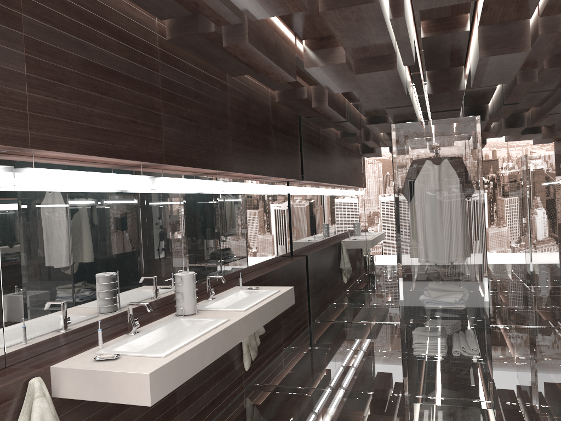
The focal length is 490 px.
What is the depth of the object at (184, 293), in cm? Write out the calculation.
Edges: (184, 271), (186, 315)
Physical size ≈ 27.0 cm
Size in the image = √((186 - 184)² + (315 - 271)²) = 44 px
Distance from the camera = focal length × physical size / size in the image = 490 × 27.0 / 44 = 300.7 cm
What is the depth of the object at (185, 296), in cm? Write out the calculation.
Edges: (184, 271), (186, 315)
Physical size ≈ 26.9 cm
Size in the image = √((186 - 184)² + (315 - 271)²) = 44 px
Distance from the camera = focal length × physical size / size in the image = 490 × 26.9 / 44 = 299.6 cm
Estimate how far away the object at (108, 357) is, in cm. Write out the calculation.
Edges: (94, 358), (119, 356)
Physical size ≈ 11.1 cm
Size in the image = √((119 - 94)² + (358 - 356)²) = 25 px
Distance from the camera = focal length × physical size / size in the image = 490 × 11.1 / 25 = 217.6 cm
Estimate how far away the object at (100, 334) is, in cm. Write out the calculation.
Edges: (99, 320), (100, 348)
Physical size ≈ 13.7 cm
Size in the image = √((100 - 99)² + (348 - 320)²) = 28 px
Distance from the camera = focal length × physical size / size in the image = 490 × 13.7 / 28 = 239.8 cm
